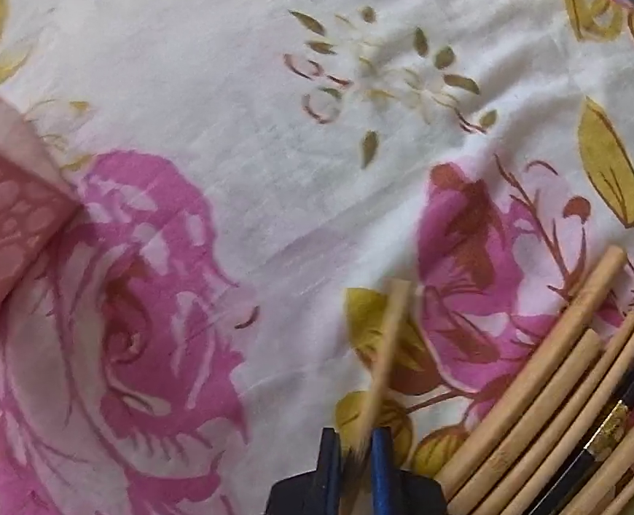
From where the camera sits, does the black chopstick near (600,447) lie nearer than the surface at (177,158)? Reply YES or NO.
YES
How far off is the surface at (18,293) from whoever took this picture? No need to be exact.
0.14 meters
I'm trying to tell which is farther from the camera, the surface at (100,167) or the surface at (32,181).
The surface at (100,167)
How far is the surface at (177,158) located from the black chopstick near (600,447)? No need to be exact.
0.17 meters
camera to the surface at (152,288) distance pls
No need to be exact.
0.14 meters
